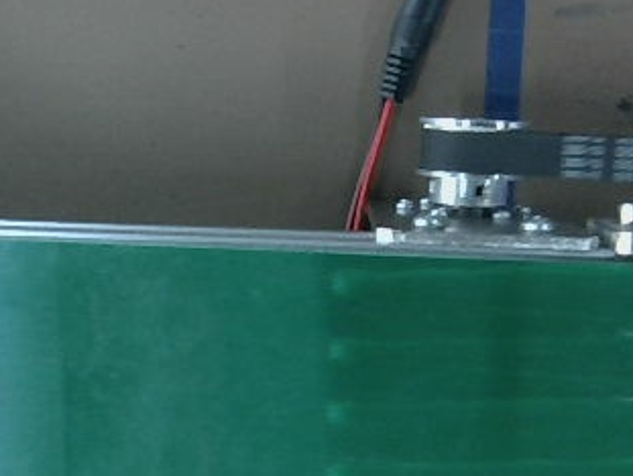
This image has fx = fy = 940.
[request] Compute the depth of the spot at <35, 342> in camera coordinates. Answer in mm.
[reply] About 212 mm.
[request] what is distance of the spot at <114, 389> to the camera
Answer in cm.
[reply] Its depth is about 21 cm.
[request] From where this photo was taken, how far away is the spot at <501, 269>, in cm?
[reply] Somewhere near 21 cm.
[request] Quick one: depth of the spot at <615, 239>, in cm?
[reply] It's 21 cm away.
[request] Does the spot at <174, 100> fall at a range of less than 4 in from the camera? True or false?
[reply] false
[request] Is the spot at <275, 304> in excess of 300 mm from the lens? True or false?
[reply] false
